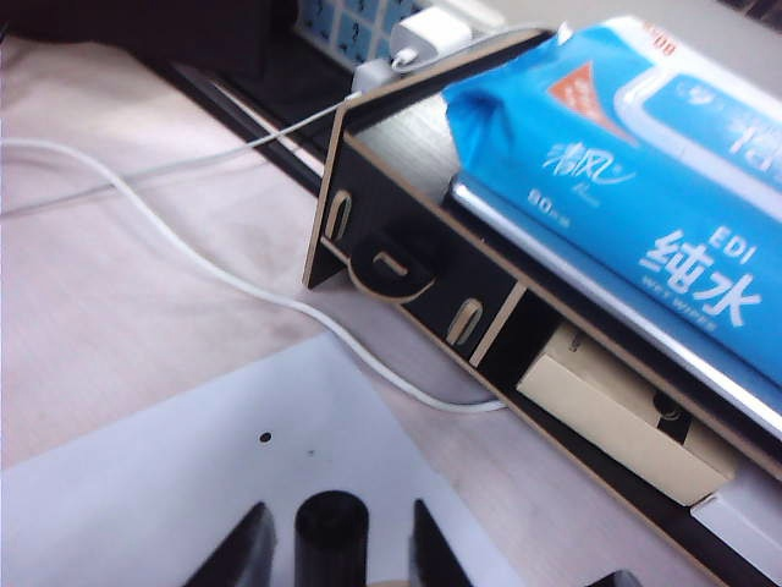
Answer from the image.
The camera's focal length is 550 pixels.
### Operator question: how far should I jog the arm left/right and up/down to center on the blue wipes pack at (660, 185) (centimetres)?
9 cm to the right and 1 cm up

### Give me the depth of the blue wipes pack at (660, 185). Report lengths in centimetres.
19 cm

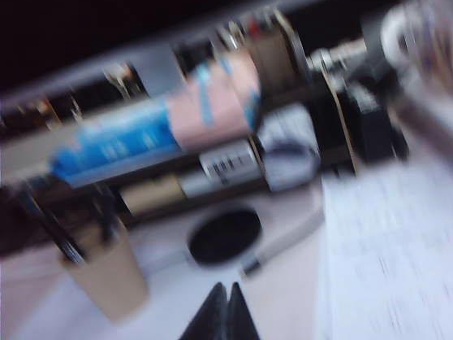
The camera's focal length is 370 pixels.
### Give me the depth of the paper cup at (105, 275). Report lengths in centimetres.
39 cm

